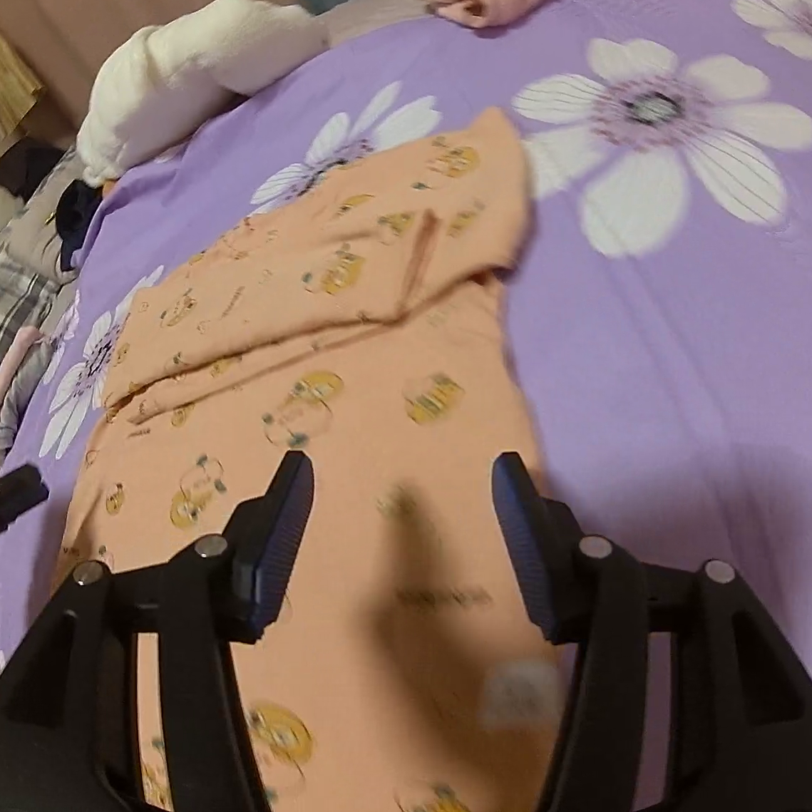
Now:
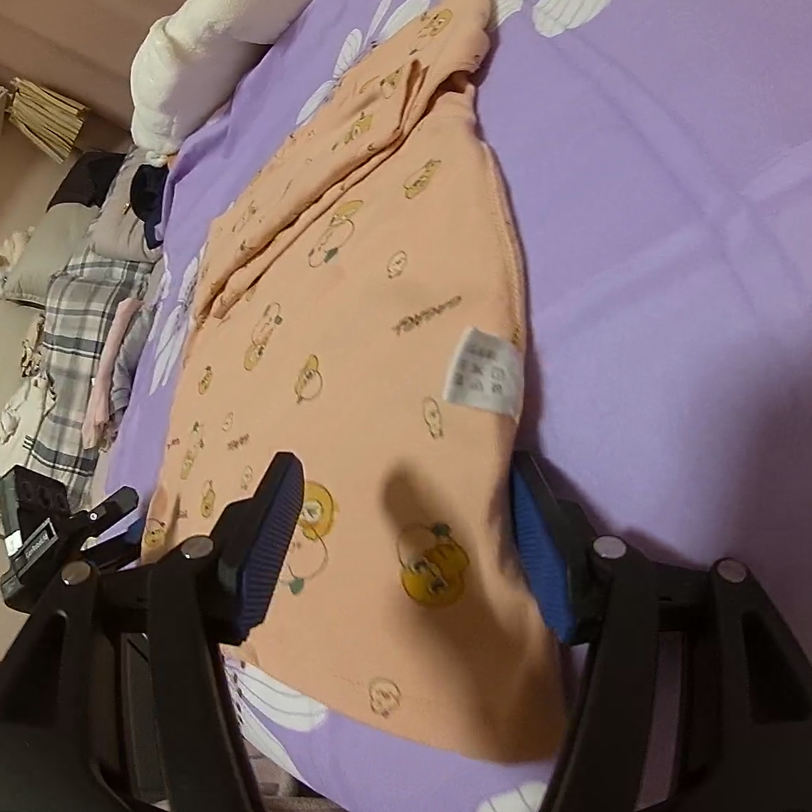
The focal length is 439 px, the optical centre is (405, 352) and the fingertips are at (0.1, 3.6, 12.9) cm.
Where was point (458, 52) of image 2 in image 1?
[497, 239]
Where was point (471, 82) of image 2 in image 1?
[502, 279]
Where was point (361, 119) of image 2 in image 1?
[346, 257]
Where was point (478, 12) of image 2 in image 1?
[520, 182]
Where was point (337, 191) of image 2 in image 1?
[306, 345]
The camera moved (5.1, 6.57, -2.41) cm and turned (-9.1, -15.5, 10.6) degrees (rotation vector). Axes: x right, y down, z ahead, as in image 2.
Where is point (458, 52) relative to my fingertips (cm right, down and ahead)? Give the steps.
In image 1: (497, 239)
Lens distortion: large, but it has little effect on this depth
Without the rotation = (497, 239) rotated by (9.1, 15.5, -10.6) degrees = (608, 115)
Shift in x = 608 - 458 = 150 px
Pixels from centre = 608 - 405 = 203 px
Depth = (focal length × move right - pixels from centre × move ahead) / shift = (439 × 5.1 - 203 × (-2.41)) / 150 = (2238.9 - (-489.23)) / 150 = 2728.13 / 150 = 18.2 cm
Right of the camera ≈ 2.6 cm
Down from the camera ≈ -15.1 cm
Offset = (right, down, depth) - fingertips = (2.6, -15.1, 18.2) - (0.1, 3.6, 12.9) = (2.5, -18.7, 5.3) cm
Would the fingertips close on that exact spot? no
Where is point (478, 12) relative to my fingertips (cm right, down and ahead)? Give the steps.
In image 1: (520, 182)
Lens distortion: too large to triangulate
Estimated depth ≈ 20.3 cm
Right of the camera ≈ 4.4 cm
Down from the camera ≈ -20.5 cm
Offset = (right, down, depth) - fingertips = (4.4, -20.5, 20.3) - (0.1, 3.6, 12.9) = (4.3, -24.1, 7.4) cm
Would the fingertips close on that exact spot? no
